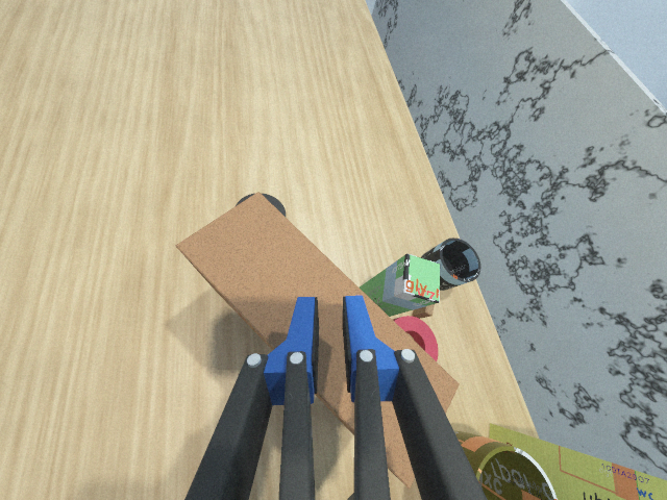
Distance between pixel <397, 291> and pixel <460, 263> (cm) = 18.8
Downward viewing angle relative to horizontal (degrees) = 63
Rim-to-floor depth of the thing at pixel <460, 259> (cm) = 4.3
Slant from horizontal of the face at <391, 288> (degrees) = 90
